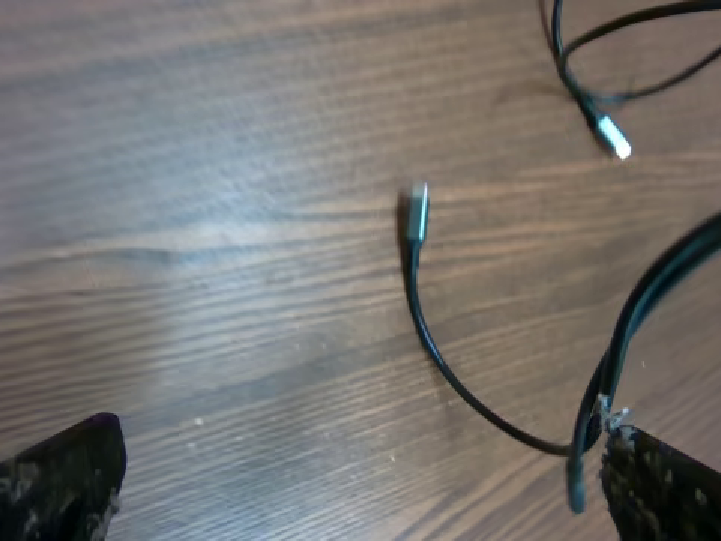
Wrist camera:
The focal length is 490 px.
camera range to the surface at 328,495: 23 cm
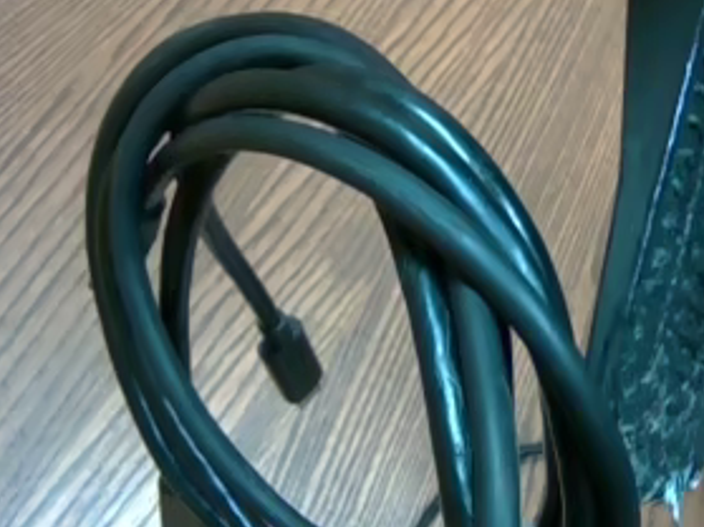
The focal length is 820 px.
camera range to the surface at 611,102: 48 cm
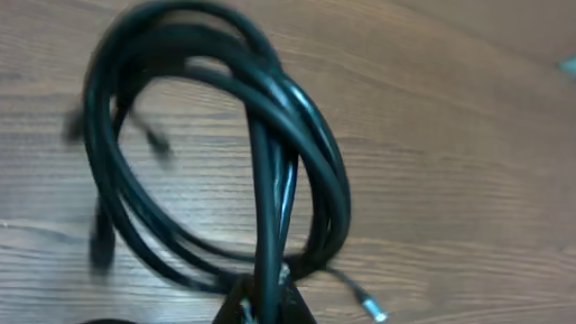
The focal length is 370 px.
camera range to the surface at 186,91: 35 cm
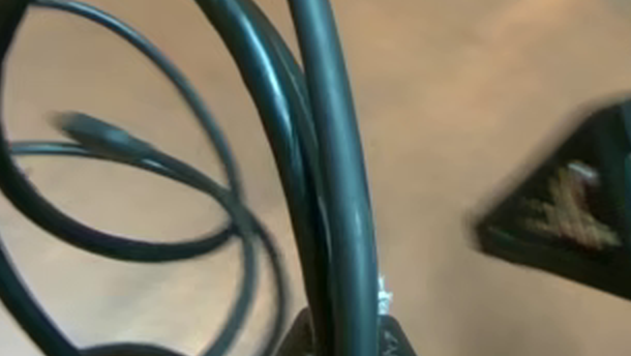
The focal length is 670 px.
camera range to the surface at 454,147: 55 cm
